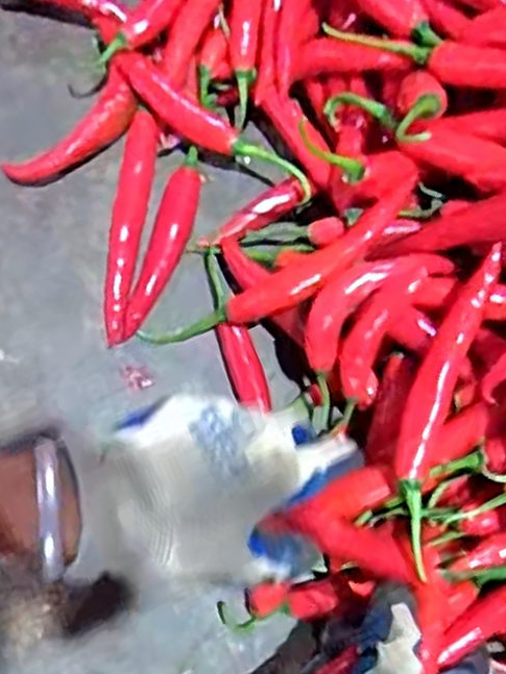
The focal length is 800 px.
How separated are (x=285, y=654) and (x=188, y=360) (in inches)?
6.69

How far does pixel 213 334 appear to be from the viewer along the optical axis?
0.457 metres

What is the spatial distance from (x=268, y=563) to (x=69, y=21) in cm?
34.1

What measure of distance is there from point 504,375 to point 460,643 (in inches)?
5.05

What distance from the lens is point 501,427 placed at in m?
0.371

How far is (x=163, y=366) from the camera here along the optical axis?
45.5cm

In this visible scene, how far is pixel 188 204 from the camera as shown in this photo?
46.8 cm

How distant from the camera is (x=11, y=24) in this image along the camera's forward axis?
0.492 m

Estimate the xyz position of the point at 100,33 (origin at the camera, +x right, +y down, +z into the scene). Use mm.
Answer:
(-91, -181, 487)

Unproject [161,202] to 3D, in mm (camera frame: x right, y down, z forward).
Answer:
(-53, -76, 462)

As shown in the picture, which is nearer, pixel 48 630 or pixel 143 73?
pixel 48 630

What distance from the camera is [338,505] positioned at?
15.34 inches

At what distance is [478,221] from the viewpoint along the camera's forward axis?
0.373 metres

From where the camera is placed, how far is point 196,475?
0.337 meters

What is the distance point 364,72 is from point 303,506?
0.815 feet

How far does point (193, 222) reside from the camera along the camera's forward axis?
0.469m

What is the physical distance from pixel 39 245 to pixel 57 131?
0.235 ft

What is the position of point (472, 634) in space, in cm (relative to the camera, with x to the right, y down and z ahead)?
(10.3, 14.1, 37.2)

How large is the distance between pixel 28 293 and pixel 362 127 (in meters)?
0.211
